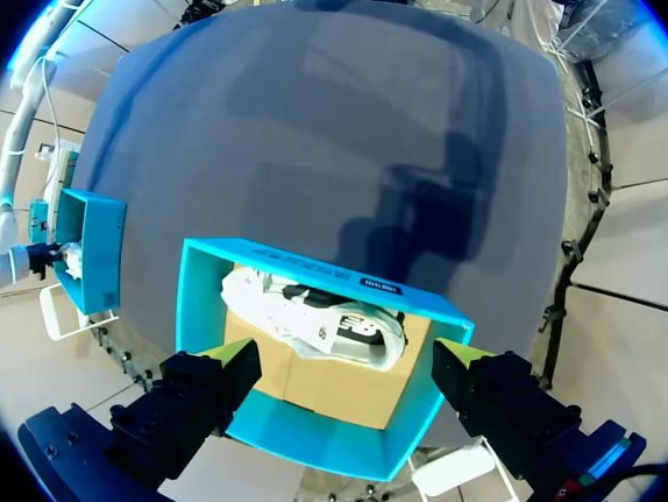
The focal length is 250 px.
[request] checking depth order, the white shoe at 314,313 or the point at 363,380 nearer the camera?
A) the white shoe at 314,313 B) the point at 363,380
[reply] A
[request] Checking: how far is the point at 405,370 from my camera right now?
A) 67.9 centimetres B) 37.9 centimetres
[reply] B
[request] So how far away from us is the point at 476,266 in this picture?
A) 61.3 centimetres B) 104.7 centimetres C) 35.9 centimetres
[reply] C
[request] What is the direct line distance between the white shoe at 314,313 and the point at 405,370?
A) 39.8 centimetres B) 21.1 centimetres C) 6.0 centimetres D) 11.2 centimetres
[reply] B
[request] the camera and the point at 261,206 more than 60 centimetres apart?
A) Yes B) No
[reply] B
